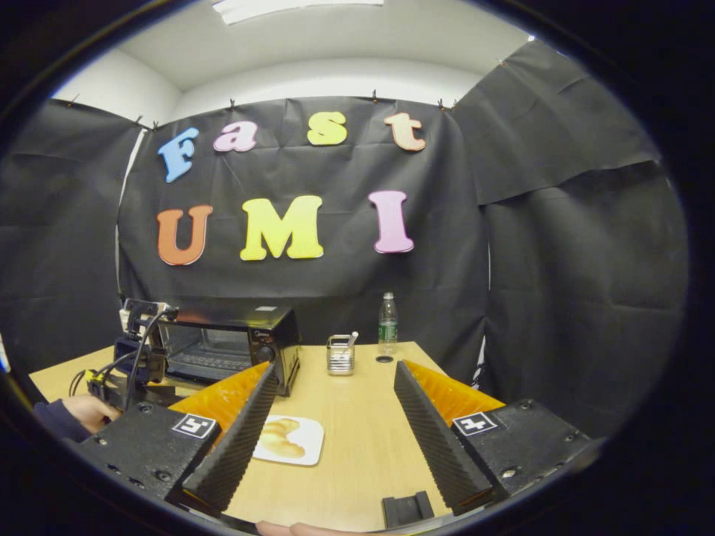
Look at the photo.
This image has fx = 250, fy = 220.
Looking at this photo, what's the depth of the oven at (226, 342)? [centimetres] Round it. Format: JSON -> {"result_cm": 58}
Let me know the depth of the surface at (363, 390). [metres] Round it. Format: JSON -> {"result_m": 0.51}
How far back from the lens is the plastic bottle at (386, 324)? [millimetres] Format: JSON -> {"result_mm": 727}
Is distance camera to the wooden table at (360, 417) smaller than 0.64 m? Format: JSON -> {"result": true}
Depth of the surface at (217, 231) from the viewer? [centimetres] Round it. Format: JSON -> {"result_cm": 91}
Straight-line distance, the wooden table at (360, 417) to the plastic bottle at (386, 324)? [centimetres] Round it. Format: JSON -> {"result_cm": 37}
